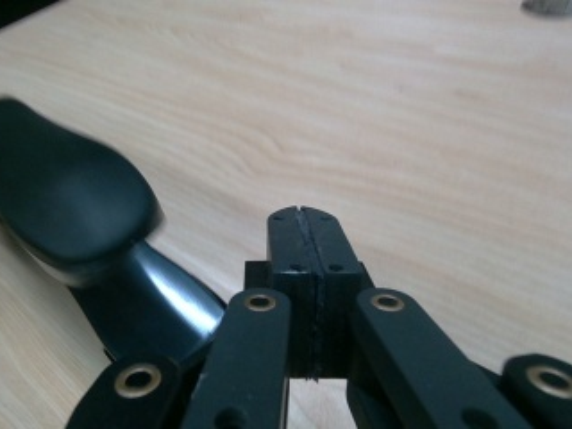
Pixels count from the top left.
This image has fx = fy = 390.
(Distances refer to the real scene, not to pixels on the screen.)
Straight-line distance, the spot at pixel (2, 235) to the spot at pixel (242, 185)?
Somewhere around 0.150 meters.
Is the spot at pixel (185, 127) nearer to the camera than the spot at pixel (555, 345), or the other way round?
Closer: the spot at pixel (555, 345)
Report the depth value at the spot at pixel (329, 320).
Close to 0.077 meters.
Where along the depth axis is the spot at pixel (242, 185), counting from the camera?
0.235 meters or so.
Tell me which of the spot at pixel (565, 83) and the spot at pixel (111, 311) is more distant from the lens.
That would be the spot at pixel (565, 83).
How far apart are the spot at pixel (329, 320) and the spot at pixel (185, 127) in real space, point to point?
Straight line: 0.236 meters.
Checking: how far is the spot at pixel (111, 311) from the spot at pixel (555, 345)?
0.180 meters
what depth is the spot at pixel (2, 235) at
Close to 0.228 meters.
